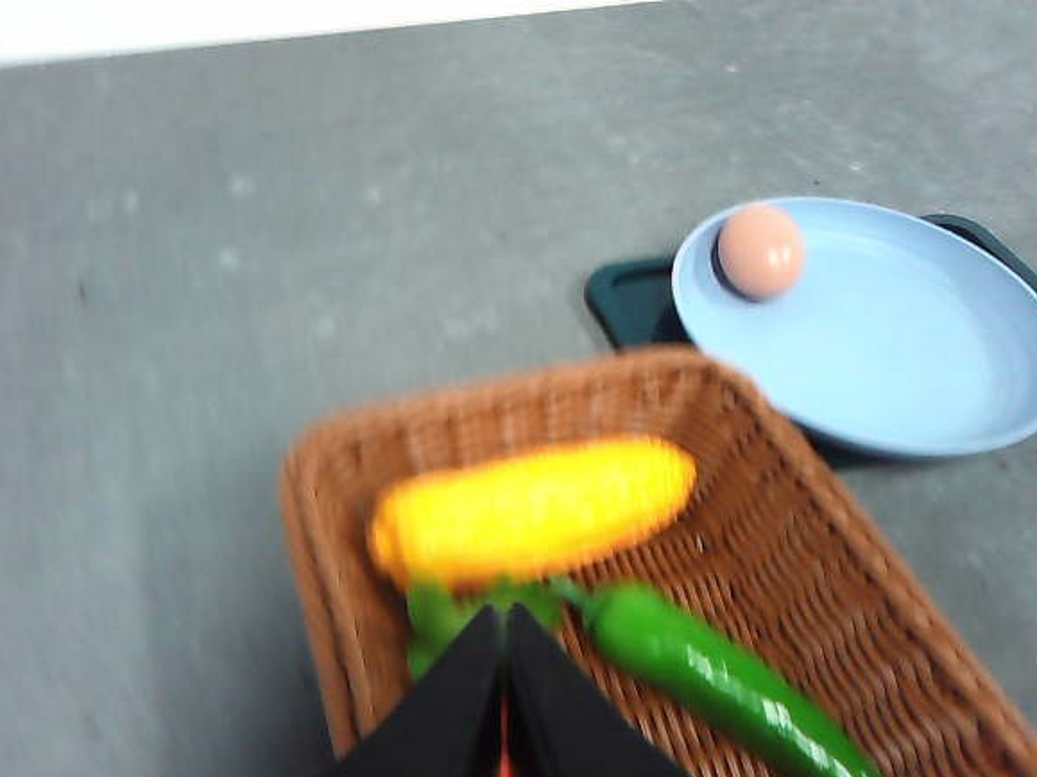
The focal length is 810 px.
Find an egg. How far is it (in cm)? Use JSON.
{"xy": [760, 249], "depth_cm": 45.0}
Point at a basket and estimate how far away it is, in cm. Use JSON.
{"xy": [814, 539], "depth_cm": 30.6}
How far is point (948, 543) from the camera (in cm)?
37.5
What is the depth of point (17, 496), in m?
0.35
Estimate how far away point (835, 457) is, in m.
0.40
